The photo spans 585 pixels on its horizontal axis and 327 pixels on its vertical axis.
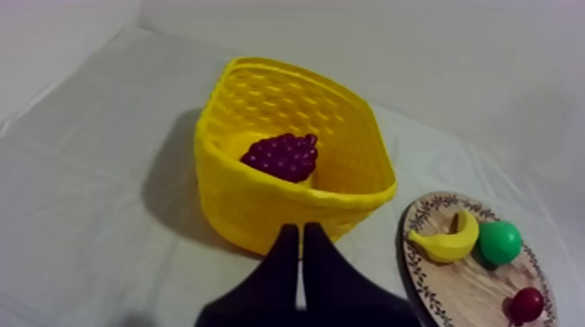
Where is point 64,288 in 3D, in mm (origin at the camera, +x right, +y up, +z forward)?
(-196, -105, 227)

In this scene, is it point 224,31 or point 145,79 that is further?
point 224,31

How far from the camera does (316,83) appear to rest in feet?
1.448

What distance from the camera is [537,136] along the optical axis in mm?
710

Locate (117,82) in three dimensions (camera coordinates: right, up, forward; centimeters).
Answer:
(-27.3, 13.2, 46.6)

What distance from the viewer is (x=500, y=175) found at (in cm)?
69.4

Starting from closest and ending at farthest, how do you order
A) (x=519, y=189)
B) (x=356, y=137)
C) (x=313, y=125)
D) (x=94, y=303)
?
(x=94, y=303)
(x=356, y=137)
(x=313, y=125)
(x=519, y=189)

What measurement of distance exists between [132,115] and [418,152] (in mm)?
502

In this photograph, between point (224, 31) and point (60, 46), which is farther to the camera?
point (224, 31)

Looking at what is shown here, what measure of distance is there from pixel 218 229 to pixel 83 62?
1.322ft

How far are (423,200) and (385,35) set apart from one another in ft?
1.124

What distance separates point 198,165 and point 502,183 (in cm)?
68.5

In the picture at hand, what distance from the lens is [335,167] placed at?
438 mm

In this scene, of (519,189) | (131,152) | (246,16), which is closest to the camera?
(131,152)

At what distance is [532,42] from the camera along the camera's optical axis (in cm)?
57.7

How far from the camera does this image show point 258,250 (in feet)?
1.048

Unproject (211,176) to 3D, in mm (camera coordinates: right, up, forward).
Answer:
(-65, -9, 270)

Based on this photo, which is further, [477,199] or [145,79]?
[477,199]

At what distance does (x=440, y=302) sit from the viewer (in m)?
0.348

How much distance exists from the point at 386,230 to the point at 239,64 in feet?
0.933

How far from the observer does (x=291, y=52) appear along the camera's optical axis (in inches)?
25.97

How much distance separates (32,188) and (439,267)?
49.7 cm

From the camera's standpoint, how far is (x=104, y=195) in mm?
315
